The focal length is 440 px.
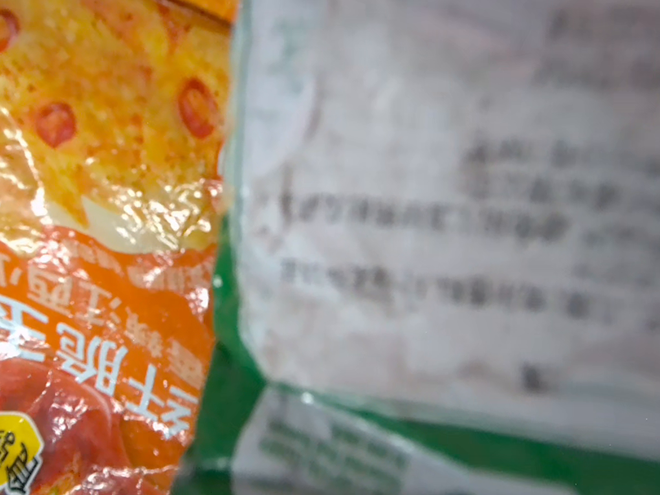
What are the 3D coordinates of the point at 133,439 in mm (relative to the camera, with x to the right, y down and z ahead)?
(-41, 37, 86)

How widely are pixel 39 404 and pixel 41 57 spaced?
6.8 cm

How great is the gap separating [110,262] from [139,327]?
0.013 m

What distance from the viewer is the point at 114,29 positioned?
0.191ft

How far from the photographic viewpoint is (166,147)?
6.1cm

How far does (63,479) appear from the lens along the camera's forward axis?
89 millimetres

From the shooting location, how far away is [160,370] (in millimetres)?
78

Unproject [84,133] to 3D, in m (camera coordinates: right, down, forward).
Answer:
(-0.037, -0.016, 0.059)

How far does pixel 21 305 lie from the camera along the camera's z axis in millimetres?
74

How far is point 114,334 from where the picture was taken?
0.249 ft

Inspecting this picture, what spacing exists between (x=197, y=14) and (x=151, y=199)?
0.088 feet

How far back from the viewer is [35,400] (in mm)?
85

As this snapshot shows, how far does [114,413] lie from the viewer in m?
0.084

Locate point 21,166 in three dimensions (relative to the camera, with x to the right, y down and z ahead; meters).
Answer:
(-0.049, -0.012, 0.061)

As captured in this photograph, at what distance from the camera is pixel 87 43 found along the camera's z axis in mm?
57
